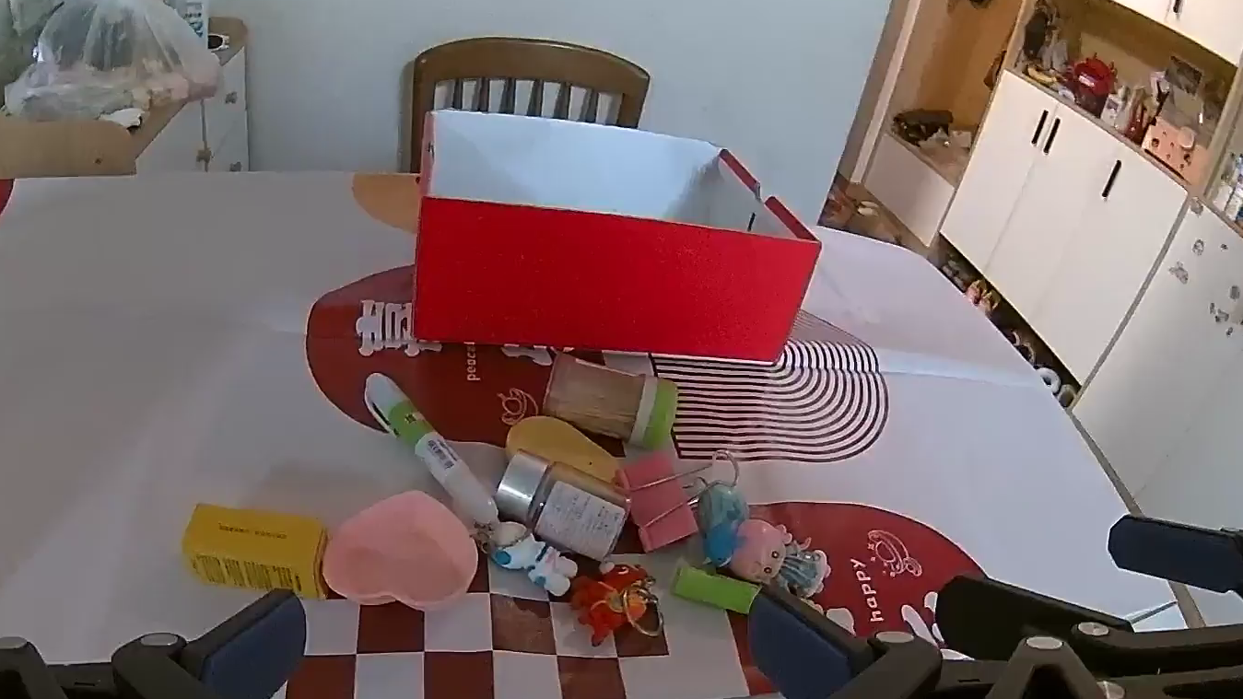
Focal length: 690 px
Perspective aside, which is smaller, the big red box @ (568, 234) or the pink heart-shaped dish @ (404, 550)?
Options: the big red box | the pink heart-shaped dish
the pink heart-shaped dish
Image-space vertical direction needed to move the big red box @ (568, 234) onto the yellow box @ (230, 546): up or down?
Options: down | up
down
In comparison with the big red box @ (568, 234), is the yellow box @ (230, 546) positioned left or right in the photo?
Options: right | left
left
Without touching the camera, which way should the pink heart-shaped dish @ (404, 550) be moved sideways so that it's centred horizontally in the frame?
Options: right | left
right
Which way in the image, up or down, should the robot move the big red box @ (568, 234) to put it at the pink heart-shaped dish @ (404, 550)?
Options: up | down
down
